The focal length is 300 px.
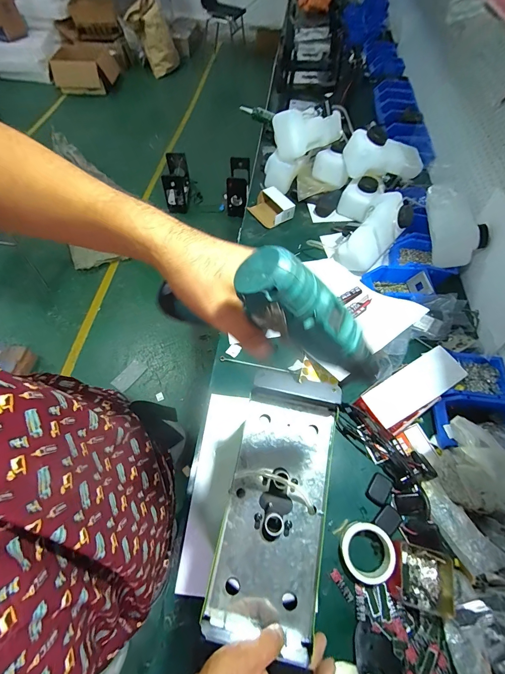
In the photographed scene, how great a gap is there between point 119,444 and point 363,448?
1.894 feet

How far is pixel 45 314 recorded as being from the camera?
170.8 cm

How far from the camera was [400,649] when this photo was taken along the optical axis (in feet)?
1.73

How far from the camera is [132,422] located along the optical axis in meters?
0.39

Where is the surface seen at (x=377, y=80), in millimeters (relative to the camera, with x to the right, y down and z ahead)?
(733, -1499, 1760)

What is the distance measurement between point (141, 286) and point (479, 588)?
182.5 cm

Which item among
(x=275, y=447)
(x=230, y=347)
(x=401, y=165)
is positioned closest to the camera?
(x=275, y=447)

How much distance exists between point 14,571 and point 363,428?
701 millimetres

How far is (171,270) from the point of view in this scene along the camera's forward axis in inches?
9.55

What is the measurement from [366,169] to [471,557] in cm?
106.8

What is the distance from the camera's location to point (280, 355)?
2.676 feet

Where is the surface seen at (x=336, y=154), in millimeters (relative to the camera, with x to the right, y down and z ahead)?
(303, -658, 1085)

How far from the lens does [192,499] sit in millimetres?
642

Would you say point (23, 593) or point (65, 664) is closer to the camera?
point (23, 593)

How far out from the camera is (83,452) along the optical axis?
0.27 m

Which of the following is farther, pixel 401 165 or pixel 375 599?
pixel 401 165

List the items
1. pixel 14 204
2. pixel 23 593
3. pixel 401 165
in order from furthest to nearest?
pixel 401 165 > pixel 14 204 > pixel 23 593

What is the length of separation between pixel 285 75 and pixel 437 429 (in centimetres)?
187.6

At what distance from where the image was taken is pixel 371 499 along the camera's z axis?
0.66 m

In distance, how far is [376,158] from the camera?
3.231 ft

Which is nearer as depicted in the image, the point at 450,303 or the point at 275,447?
the point at 275,447

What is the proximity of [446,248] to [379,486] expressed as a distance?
0.72m

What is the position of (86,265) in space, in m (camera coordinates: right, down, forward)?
(-1.012, -0.437, 1.835)
